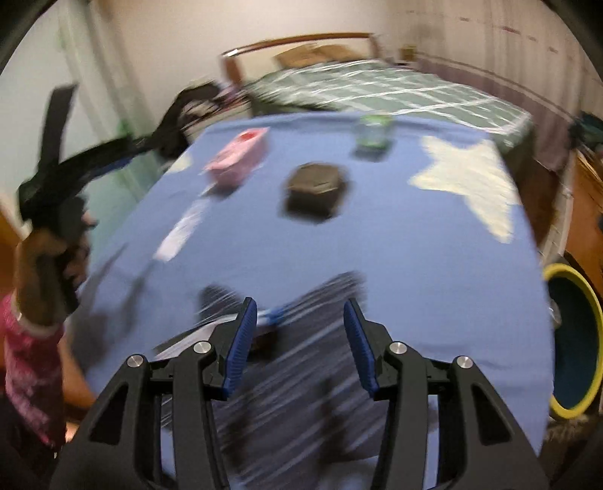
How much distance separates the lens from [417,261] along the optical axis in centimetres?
18.8

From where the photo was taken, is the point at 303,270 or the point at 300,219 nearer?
the point at 303,270

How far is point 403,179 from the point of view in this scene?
10.38 inches

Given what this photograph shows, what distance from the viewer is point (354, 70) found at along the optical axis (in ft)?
5.369

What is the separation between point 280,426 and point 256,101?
1.991 meters

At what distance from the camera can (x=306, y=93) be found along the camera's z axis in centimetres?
121.5

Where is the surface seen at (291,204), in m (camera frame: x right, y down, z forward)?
(-0.009, -0.048, 0.264)

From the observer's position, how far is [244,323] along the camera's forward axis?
0.095m

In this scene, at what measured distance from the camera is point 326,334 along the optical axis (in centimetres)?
16.3

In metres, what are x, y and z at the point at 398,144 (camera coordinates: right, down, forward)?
(0.157, -0.161, 0.319)

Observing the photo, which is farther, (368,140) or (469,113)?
(469,113)

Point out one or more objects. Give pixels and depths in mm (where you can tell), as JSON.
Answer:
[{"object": "yellow-rimmed bin", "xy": [575, 339]}, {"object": "bottle", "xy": [373, 132], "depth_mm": 301}, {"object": "dark crinkly plastic wrapper", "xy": [302, 377], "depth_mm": 144}, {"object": "carton", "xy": [239, 158], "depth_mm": 303}, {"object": "black box", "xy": [315, 189], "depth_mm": 233}]

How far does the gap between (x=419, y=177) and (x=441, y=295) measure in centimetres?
16.7

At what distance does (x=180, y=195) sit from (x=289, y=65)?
215.3 centimetres

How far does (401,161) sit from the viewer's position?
0.948ft

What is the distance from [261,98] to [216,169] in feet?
5.239

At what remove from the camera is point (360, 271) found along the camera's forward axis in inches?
7.61

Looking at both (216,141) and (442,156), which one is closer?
(442,156)
